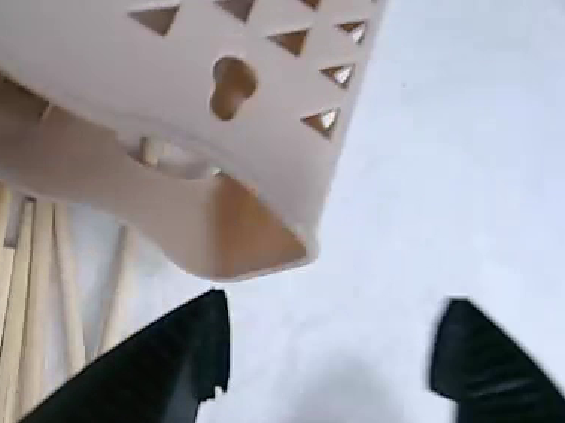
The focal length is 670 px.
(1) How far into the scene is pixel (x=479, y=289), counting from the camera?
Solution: Its depth is about 27.6 cm.
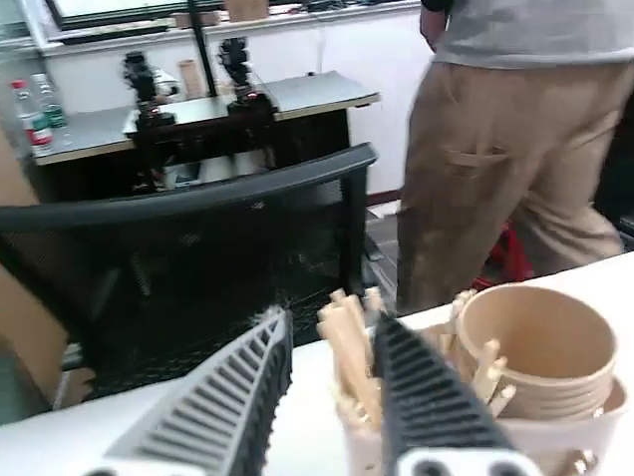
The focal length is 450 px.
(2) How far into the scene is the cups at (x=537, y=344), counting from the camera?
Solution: Its depth is about 26.3 cm.
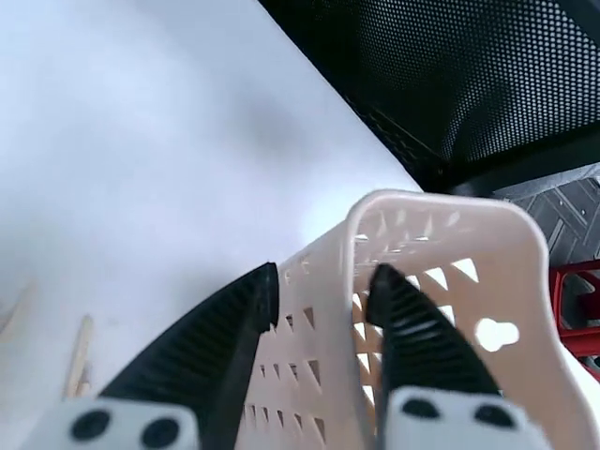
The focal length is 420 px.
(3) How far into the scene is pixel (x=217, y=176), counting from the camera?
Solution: Its depth is about 27.5 cm.
